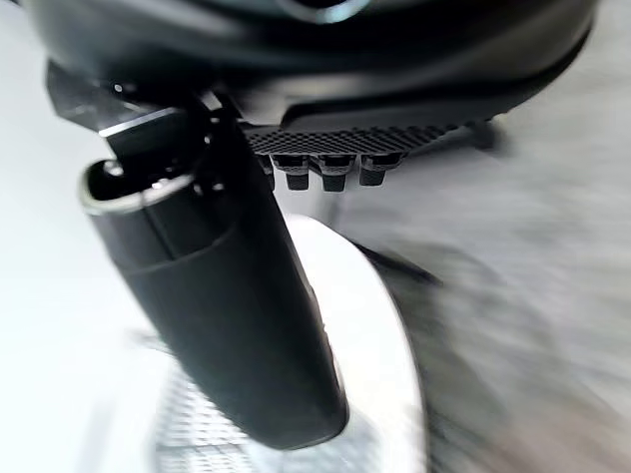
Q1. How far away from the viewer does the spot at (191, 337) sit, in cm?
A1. 6.6 centimetres, roughly.

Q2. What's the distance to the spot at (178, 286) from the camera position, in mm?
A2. Close to 61 millimetres.

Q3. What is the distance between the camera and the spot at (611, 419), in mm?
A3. 484 millimetres or so.

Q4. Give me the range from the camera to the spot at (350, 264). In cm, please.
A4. It's roughly 52.1 centimetres from the lens.

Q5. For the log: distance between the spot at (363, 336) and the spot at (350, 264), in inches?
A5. The distance is about 4.8 inches.

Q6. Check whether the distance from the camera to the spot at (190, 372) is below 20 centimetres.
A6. Yes.

